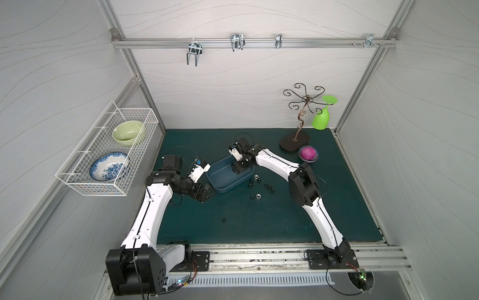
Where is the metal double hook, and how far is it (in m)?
(195, 48), 0.798 m
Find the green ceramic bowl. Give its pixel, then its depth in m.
(126, 133), 0.732 m
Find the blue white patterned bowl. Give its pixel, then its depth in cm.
(108, 167), 65.2 cm
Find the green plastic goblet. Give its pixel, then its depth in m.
(320, 121), 0.967 m
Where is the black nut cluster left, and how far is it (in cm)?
(251, 185), 96.4 cm
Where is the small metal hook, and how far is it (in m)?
(278, 43), 0.790 m
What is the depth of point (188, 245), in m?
0.68
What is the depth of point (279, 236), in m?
0.82
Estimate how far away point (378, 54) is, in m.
0.86
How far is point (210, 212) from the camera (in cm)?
90.0
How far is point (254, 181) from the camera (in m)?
0.99
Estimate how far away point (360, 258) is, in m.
0.78
